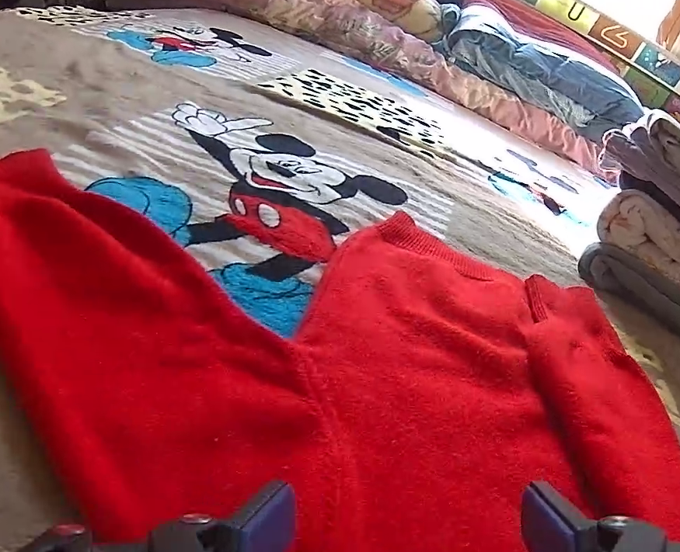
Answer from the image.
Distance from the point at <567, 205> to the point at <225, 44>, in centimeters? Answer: 62.4 centimeters
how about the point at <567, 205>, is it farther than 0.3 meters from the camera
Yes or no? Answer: Yes
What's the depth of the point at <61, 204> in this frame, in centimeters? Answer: 28.5 centimeters
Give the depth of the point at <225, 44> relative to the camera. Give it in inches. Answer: 36.8 inches
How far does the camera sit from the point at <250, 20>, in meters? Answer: 1.267 meters
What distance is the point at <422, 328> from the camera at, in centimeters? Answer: 32.9 centimeters
